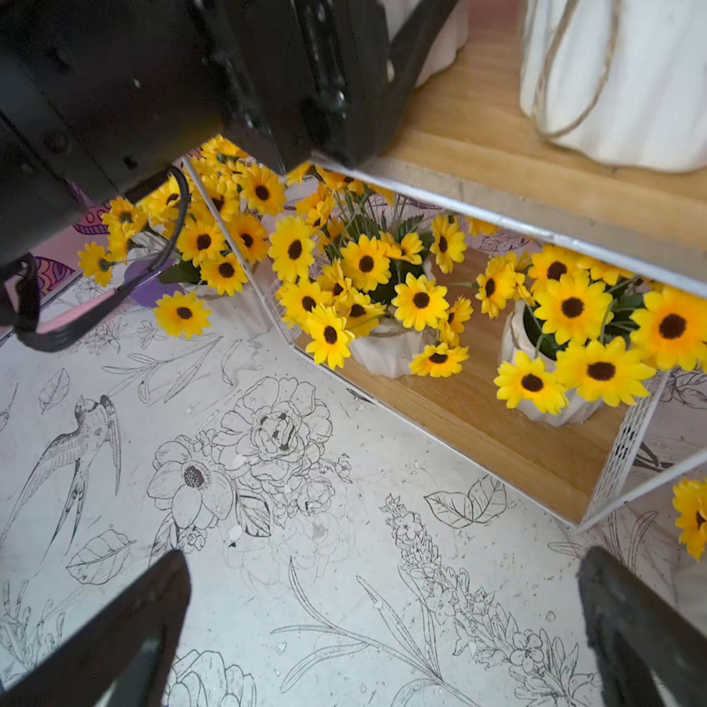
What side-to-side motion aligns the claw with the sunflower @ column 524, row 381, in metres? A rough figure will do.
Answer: 0.08 to the right
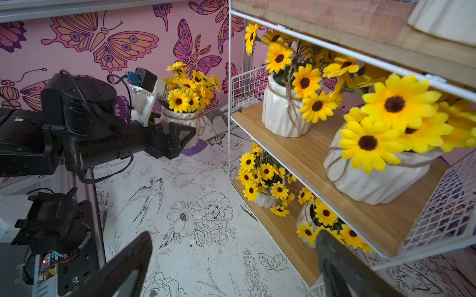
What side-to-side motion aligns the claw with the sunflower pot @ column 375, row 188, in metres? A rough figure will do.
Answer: 0.16 to the right
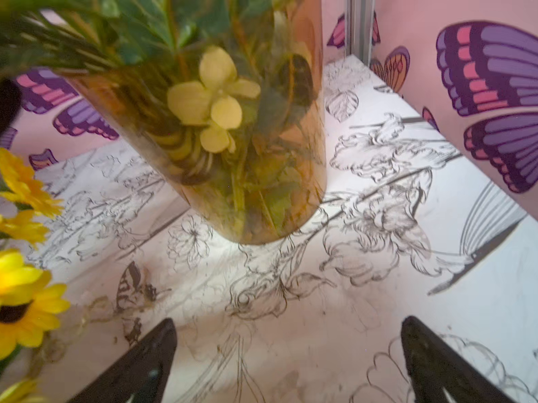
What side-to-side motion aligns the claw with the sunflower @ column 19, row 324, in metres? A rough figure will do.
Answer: 0.12 to the left
